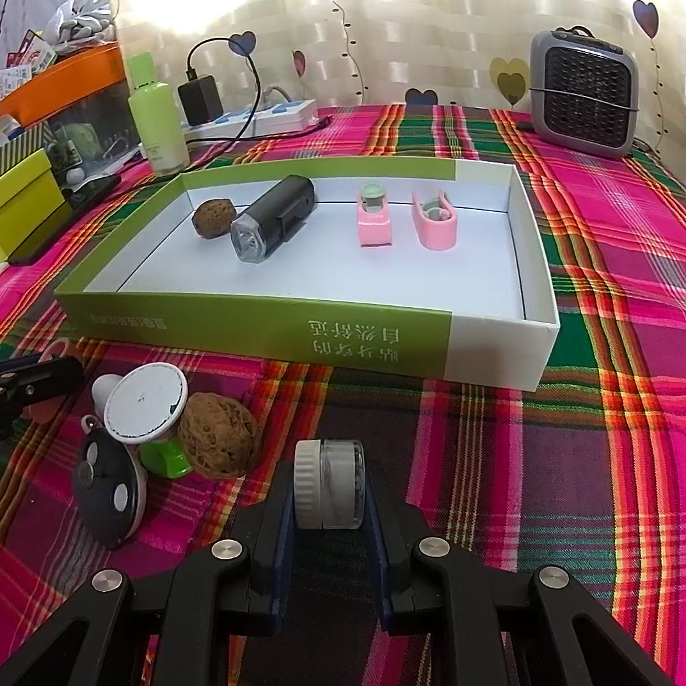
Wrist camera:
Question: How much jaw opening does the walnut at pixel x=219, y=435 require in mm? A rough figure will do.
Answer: 28 mm

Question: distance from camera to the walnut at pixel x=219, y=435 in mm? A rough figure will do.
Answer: 118 mm

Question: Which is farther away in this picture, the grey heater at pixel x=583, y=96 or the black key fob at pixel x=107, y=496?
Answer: The grey heater

